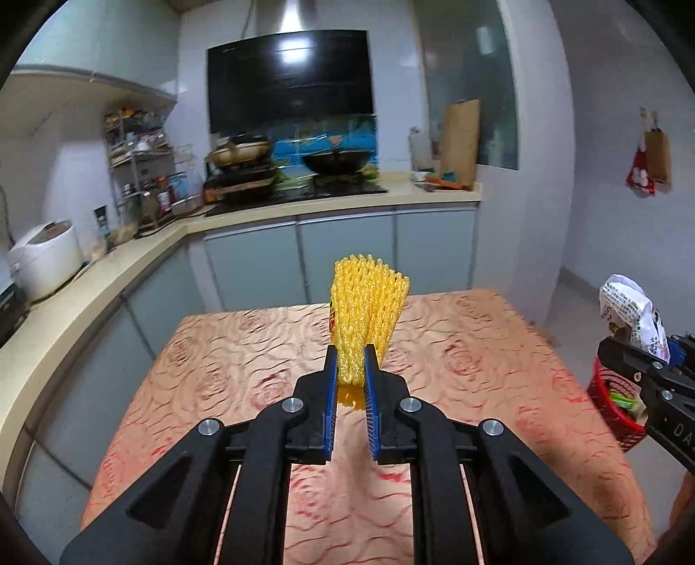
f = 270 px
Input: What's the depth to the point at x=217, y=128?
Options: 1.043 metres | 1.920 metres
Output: 1.043 metres
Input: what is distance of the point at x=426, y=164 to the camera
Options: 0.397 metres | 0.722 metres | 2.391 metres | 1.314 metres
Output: 1.314 metres
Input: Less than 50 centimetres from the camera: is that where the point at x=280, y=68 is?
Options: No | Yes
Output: No
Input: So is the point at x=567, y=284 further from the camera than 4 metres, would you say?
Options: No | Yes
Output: No
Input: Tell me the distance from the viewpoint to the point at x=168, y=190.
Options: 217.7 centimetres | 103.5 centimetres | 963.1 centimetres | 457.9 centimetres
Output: 103.5 centimetres
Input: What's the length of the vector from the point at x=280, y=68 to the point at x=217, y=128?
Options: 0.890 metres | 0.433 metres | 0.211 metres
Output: 0.433 metres
